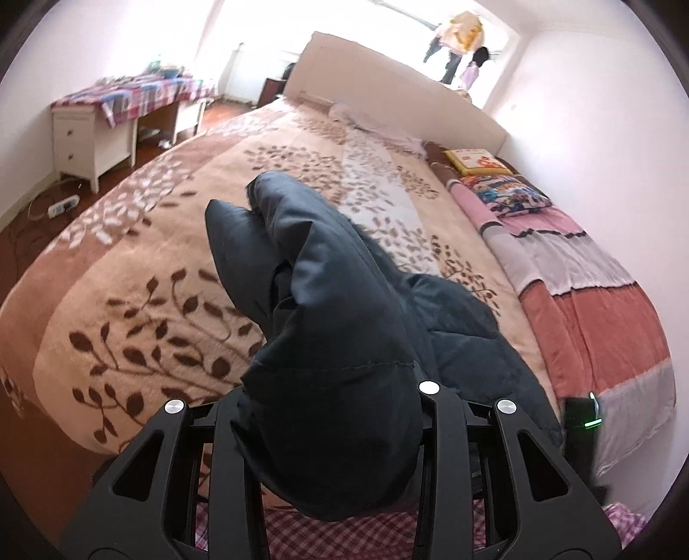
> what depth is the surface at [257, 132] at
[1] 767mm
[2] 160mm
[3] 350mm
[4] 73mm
1
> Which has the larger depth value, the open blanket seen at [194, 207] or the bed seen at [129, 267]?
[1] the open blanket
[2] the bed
1
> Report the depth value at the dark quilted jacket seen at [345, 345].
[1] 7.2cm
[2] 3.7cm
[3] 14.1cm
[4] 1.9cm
1
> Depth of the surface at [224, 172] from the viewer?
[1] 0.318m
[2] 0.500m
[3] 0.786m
2
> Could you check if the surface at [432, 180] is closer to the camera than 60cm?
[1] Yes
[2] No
2
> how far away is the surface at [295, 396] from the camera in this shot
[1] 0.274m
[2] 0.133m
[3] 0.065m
3
